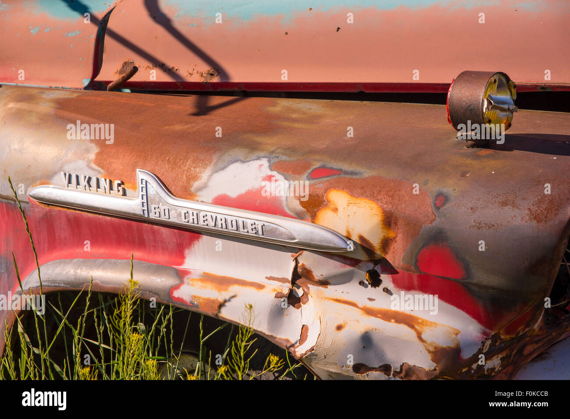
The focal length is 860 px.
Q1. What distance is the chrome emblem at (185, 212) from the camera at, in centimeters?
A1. 125.3 cm

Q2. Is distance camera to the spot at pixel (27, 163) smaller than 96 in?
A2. Yes

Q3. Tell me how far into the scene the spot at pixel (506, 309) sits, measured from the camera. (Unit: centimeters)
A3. 108.9 cm

